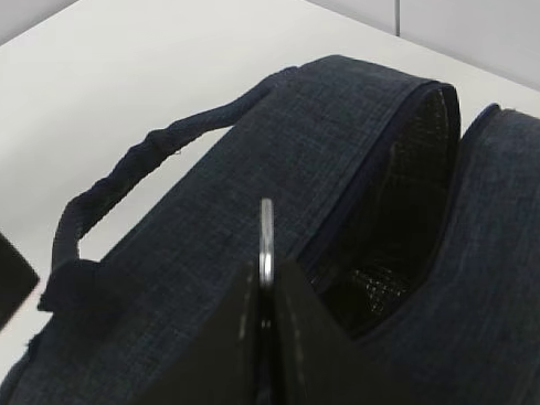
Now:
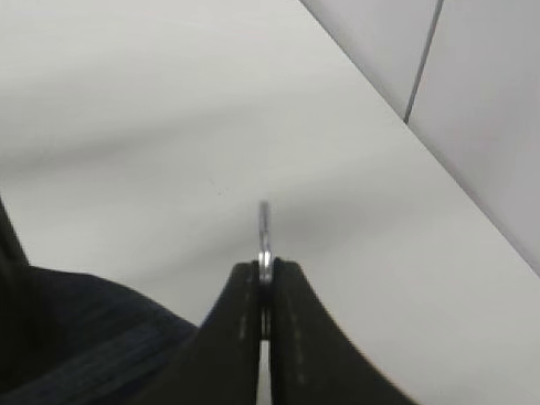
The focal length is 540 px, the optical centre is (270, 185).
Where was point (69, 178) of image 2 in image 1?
[169, 169]
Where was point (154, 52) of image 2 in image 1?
[176, 62]
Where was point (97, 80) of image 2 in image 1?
[145, 97]
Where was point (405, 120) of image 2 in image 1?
[397, 35]
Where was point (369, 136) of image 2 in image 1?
[377, 55]
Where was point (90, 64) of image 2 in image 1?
[131, 89]
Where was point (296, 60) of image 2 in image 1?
[291, 25]
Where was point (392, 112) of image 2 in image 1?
[385, 32]
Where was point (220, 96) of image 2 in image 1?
[248, 72]
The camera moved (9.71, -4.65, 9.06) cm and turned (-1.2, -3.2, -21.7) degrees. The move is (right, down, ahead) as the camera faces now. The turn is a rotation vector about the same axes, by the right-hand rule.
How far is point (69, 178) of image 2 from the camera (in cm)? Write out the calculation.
In image 1: (169, 169)
Lens distortion: small
Without the rotation = (169, 169) rotated by (1.2, 3.2, 21.7) degrees = (214, 128)
Shift in x = 214 - 69 = 145 px
Pixels from centre = 214 - 270 = -56 px
Depth = (focal length * move right - pixels from centre * move ahead) / shift = (540 * 9.71 - (-56) * 9.06) / 145 = (5243.4 - (-507.36)) / 145 = 5750.76 / 145 = 39.7 cm
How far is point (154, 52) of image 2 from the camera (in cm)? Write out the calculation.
In image 1: (176, 62)
Lens distortion: small
Without the rotation = (176, 62) rotated by (1.2, 3.2, 21.7) degrees = (260, 31)
Shift in x = 260 - 154 = 106 px
Pixels from centre = 260 - 270 = -10 px
Depth = (focal length * move right - pixels from centre * move ahead) / shift = (540 * 9.71 - (-10) * 9.06) / 106 = (5243.4 - (-90.6)) / 106 = 5334 / 106 = 50.3 cm
